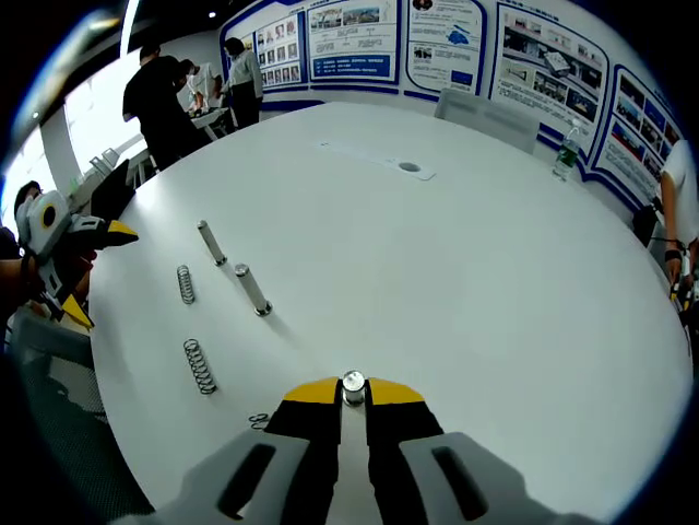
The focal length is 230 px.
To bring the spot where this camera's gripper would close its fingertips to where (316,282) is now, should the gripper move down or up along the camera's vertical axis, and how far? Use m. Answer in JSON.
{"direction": "up", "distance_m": 0.050}

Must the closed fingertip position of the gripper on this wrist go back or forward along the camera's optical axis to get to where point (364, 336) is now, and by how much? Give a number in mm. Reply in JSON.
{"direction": "forward", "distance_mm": 58}

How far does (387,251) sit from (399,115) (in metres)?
0.750

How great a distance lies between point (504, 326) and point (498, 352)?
3.0 centimetres

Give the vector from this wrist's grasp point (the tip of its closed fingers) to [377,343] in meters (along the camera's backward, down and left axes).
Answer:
(-0.053, -0.002, -0.015)

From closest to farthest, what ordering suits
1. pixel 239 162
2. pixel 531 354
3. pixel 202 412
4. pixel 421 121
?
pixel 202 412 → pixel 531 354 → pixel 239 162 → pixel 421 121

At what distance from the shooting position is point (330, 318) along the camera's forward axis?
19.4cm

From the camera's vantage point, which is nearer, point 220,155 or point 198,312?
point 198,312

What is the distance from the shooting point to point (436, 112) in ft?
2.507

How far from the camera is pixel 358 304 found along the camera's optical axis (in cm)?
20.3

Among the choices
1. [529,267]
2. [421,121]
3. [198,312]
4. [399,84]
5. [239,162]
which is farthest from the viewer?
[399,84]

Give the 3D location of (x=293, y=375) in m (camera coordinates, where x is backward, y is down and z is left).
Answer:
(-0.161, 0.081, 0.047)

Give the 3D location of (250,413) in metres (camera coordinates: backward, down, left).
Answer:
(-0.137, 0.109, 0.079)

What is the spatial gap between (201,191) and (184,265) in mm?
212

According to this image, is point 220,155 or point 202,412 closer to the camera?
point 202,412

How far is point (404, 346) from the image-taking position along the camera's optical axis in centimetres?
17.7

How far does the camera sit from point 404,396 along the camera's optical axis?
0.085 m

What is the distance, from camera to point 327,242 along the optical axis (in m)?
0.255

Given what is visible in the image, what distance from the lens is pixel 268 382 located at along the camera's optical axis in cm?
15.6

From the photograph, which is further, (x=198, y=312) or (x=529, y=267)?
(x=529, y=267)

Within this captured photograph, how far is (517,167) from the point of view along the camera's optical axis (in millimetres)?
461

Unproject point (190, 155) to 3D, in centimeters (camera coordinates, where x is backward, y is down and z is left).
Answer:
(-54.2, -37.3, 53.3)

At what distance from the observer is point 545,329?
0.578 feet

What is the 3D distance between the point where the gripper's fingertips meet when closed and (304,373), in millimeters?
59

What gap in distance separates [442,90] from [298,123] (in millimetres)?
612

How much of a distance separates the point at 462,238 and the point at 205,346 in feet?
0.997

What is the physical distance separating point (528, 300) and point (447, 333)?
116 millimetres
